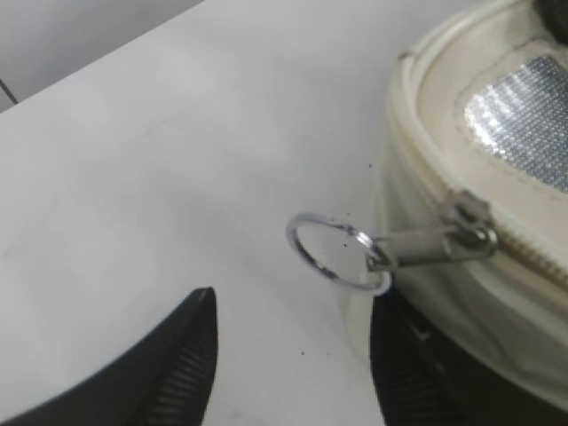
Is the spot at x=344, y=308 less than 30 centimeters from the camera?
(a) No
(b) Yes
(b)

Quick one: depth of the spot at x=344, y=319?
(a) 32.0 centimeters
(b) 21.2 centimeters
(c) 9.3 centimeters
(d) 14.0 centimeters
(b)

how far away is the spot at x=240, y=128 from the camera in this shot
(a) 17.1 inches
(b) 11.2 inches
(b)

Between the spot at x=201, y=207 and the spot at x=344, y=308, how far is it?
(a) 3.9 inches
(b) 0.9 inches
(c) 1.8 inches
(a)

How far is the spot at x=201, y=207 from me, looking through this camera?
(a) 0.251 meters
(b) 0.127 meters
(a)

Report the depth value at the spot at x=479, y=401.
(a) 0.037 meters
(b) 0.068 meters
(b)

